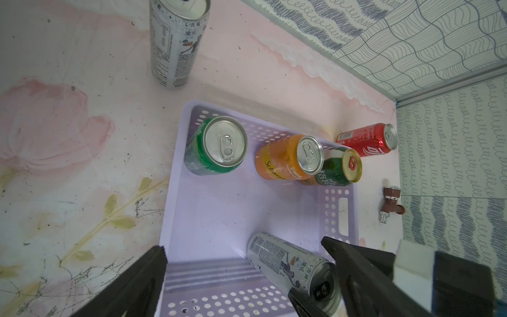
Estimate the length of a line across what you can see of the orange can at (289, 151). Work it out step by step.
Physical size: about 6.1 cm
Endpoints: (289, 137), (289, 179)
Size in pixels = 179 - 137 = 42 px
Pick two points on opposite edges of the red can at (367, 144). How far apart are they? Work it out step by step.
Physical size: about 6.2 cm
Endpoints: (363, 127), (371, 155)
Size in pixels = sqrt((371 - 363)^2 + (155 - 127)^2) = 29 px
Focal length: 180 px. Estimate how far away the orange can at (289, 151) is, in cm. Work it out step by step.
Distance = focal length * physical size / size in pixels = 180 * 6.1 / 42 = 26.1 cm
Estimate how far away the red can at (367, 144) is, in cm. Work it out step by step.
Distance = focal length * physical size / size in pixels = 180 * 6.2 / 29 = 38.5 cm
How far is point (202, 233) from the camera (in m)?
0.284
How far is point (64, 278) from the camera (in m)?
0.208
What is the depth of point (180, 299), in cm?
24.5
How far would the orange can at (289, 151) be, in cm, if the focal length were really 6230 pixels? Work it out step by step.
Distance = focal length * physical size / size in pixels = 6230 * 6.1 / 42 = 904.8 cm
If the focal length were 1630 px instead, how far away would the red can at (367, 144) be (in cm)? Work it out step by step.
Distance = focal length * physical size / size in pixels = 1630 * 6.2 / 29 = 348.5 cm
